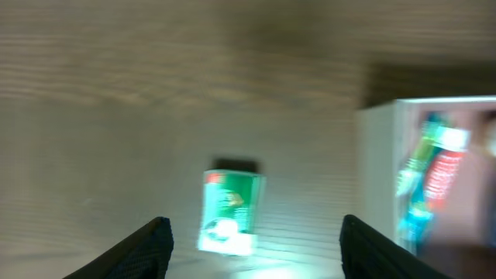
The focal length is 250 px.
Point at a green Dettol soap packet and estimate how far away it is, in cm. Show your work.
Position in the image: (231, 187)
Opposite edges: (226, 253), (235, 171)
Size in pixels = √((235 - 226)² + (253 - 171)²) = 82 px
True size ≈ 8.8 cm
Depth = focal length · true size / size in pixels = 250 · 8.8 / 82 = 26.8 cm
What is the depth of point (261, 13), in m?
0.285
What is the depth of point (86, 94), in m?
0.297
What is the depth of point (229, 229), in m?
0.263
